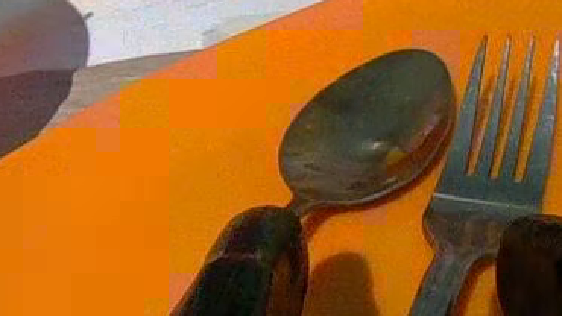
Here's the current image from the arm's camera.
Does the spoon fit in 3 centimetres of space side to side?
No
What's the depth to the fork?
About 14 centimetres
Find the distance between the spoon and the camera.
About 14 centimetres
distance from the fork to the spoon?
About 3 centimetres
